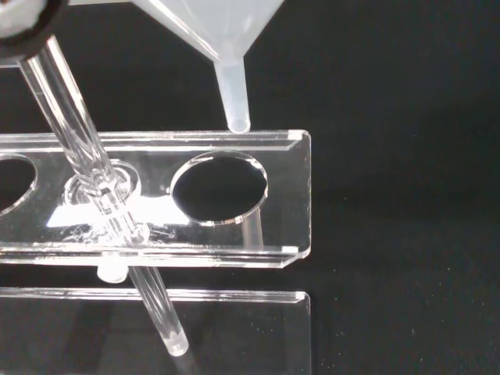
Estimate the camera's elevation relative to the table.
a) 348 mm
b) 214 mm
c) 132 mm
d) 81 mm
a)
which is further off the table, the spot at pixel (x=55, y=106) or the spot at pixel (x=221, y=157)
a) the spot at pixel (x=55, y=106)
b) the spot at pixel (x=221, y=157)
a)
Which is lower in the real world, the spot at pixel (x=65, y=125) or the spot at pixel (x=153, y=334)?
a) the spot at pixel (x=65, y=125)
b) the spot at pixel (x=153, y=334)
b)
